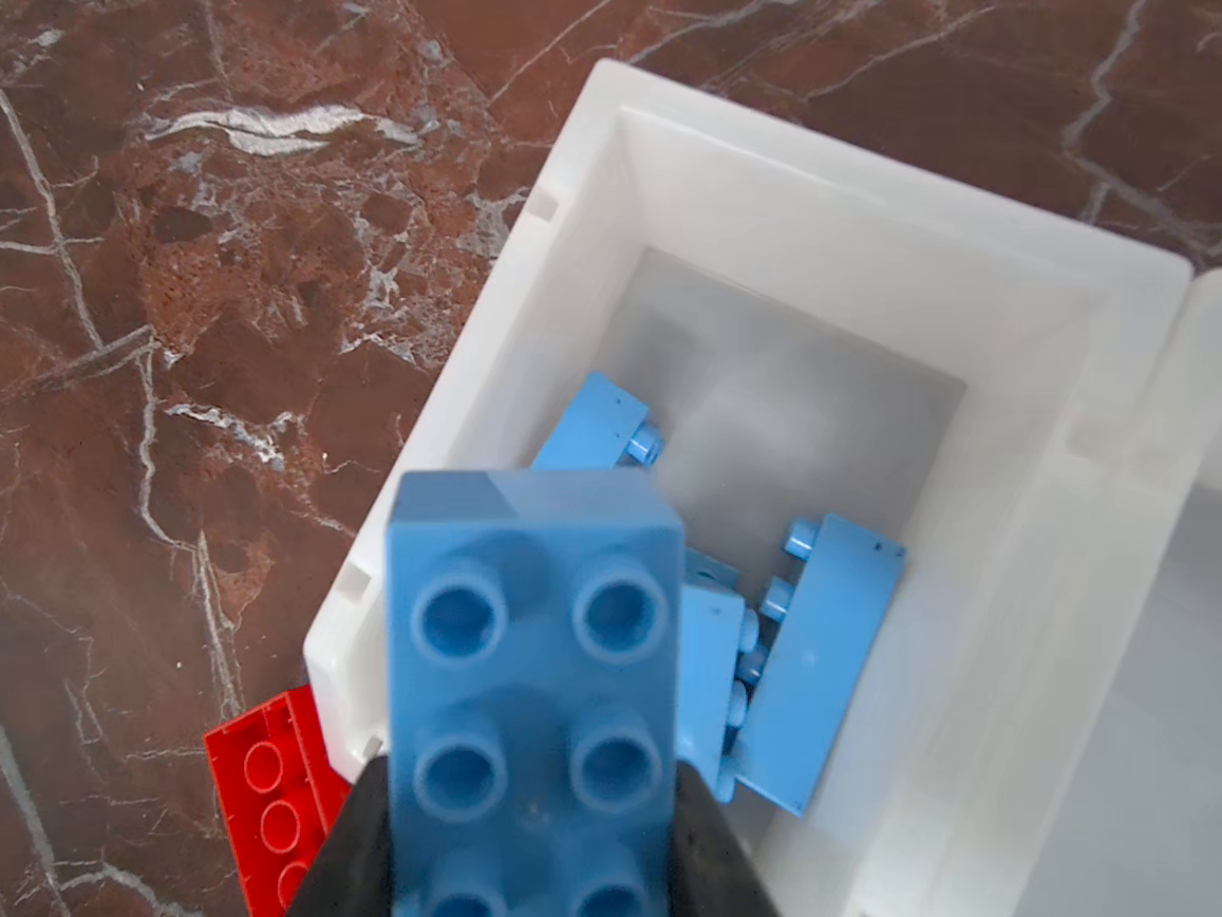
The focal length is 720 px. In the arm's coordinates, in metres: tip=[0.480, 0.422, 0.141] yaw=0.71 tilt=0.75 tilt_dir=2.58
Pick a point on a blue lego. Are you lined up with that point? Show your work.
Blue lego: pixel (530, 560)
Going straight down, the gripper lands at: (513, 791)
Error right in the picture: about 0.009 m
Error up in the picture: about 0.028 m
Picture right, in the arm's axes = (cos(yaw), sin(yaw)) = (cos(0.71), sin(0.71)) = (0.758, 0.652)
Picture up, in the arm's axes = (-sin(yaw), cos(yaw)) = (-0.652, 0.758)
Move = error right * picture right + error up * picture up = 0.009 * (0.758, 0.652) + 0.028 * (-0.652, 0.758) = (-0.011, 0.027) m
Target = tip + move = (0.480, 0.422) + (-0.011, 0.027) = (0.469, 0.449) m
Length of the move = sqrt((-0.011)^2 + 0.027^2) = 0.029 m
Lined up (within 0.02 m)? 0.029 >= 0.02, so no
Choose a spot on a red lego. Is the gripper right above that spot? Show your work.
Red lego: pixel (284, 793)
Going straight down, the gripper lands at: (513, 791)
Error right in the picture: about -0.100 m
Error up in the picture: about -0.032 m
Picture right, in the arm's axes = (cos(yaw), sin(yaw)) = (cos(0.71), sin(0.71)) = (0.758, 0.652)
Picture up, in the arm's axes = (-sin(yaw), cos(yaw)) = (-0.652, 0.758)
Move = error right * picture right + error up * picture up = -0.100 * (0.758, 0.652) + (-0.032) * (-0.652, 0.758) = (-0.055, -0.089) m
Target = tip + move = (0.480, 0.422) + (-0.055, -0.089) = (0.425, 0.333) m
Length of the move = sqrt((-0.055)^2 + (-0.089)^2) = 0.105 m
Lined up (within 0.02 m)? 0.105 >= 0.02, so no
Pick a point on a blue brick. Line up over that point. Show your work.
Blue brick: pixel (600, 437)
Going straight down, the gripper lands at: (513, 791)
Error right in the picture: about -0.001 m
Error up in the picture: about 0.059 m
Picture right, in the arm's axes = (cos(yaw), sin(yaw)) = (cos(0.71), sin(0.71)) = (0.758, 0.652)
Picture up, in the arm's axes = (-sin(yaw), cos(yaw)) = (-0.652, 0.758)
Move = error right * picture right + error up * picture up = -0.001 * (0.758, 0.652) + 0.059 * (-0.652, 0.758) = (-0.039, 0.044) m
Target = tip + move = (0.480, 0.422) + (-0.039, 0.044) = (0.441, 0.466) m
Length of the move = sqrt((-0.039)^2 + 0.044^2) = 0.059 m
Lined up to begin with (within 0.02 m)? 0.059 >= 0.02, so no
